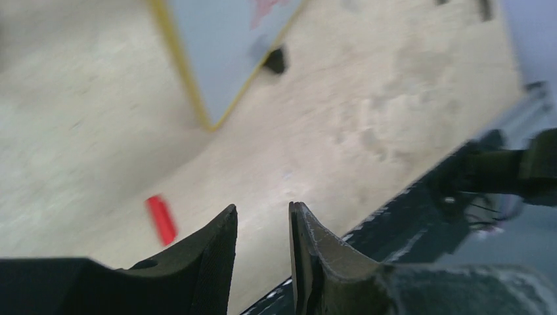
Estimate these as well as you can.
In the image, is the red marker seen at [155, 203] up or down from the whiteboard seen at [223, 34]? Down.
gripper needs to line up with the red marker seen at [155, 203]. which way should it move sideways, left or right? Left.
To line up with the gripper, should the whiteboard seen at [223, 34] travel right or left across the picture? Right.
Would the gripper's fingertips be past the red marker seen at [155, 203] after a 90 mm push forward? Reply YES or NO. YES.
